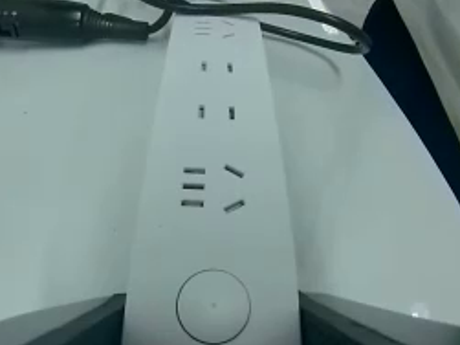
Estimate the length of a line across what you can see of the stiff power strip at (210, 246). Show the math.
True span ≈ 6.3 cm
Opposite edges: (134, 239), (293, 254)
Span in the image = √((293 - 134)² + (254 - 239)²) = 160 px
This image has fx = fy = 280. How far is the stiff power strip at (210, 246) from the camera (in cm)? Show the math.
Depth = focal length × true span / span in the image = 280 × 6.3 / 160 = 11.0 cm
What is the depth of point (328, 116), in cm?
16.6
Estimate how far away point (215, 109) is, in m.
0.128
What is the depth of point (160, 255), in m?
0.102
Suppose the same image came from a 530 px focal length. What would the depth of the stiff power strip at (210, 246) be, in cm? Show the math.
Depth = focal length × true span / span in the image = 530 × 6.3 / 160 = 20.9 cm
